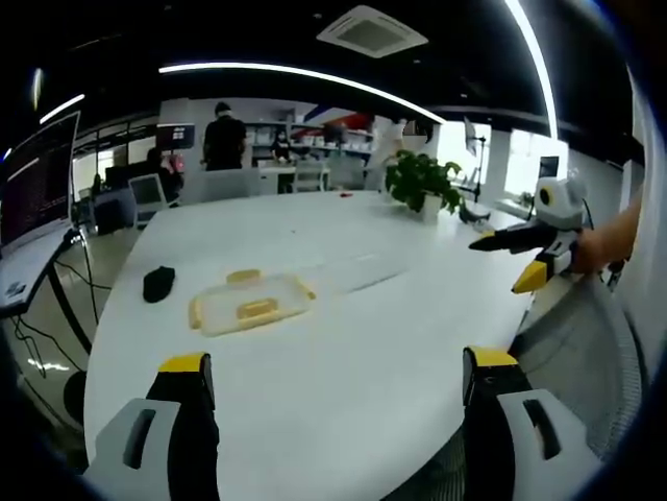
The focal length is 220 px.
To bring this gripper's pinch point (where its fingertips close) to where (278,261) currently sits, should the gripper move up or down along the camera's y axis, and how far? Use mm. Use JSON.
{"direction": "up", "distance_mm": 29}

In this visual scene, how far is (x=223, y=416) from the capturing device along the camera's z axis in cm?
15.3

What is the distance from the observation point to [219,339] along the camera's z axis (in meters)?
0.249

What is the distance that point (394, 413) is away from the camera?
0.179 m

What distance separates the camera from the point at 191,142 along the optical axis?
7.081 ft

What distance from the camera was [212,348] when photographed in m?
0.234

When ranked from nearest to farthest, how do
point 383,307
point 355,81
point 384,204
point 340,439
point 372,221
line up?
point 340,439 → point 383,307 → point 372,221 → point 384,204 → point 355,81

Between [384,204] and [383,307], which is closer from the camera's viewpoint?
[383,307]

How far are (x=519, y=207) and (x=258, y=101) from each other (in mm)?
5761

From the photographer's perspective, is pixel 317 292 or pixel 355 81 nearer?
pixel 317 292

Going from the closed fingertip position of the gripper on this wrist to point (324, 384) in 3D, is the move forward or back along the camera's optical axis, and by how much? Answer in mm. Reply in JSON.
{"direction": "forward", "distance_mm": 89}

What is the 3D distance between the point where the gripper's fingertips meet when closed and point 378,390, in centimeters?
14.1

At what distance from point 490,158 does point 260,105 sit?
538.1 centimetres

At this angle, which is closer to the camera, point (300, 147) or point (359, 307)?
point (359, 307)

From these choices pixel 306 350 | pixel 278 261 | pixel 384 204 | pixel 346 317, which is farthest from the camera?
pixel 384 204

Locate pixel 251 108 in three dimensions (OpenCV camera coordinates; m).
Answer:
(-1.773, -2.931, 3.576)

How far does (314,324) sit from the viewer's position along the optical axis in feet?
1.002

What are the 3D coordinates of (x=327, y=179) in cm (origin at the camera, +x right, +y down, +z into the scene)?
(-15.3, -104.1, 306.1)

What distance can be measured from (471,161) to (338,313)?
5547 millimetres

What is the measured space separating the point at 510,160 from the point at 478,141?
3.118 metres

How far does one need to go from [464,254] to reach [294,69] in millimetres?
4161

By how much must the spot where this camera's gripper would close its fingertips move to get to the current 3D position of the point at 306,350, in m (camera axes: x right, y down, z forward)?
(-0.037, 0.074, 0.135)

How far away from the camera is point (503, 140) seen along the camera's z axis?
3679mm

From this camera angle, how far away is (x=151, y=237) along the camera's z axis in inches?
20.62

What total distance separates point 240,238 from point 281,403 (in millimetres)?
472

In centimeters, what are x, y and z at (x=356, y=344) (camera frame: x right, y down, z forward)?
(2.4, 12.3, 27.3)

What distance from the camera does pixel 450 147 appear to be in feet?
15.246
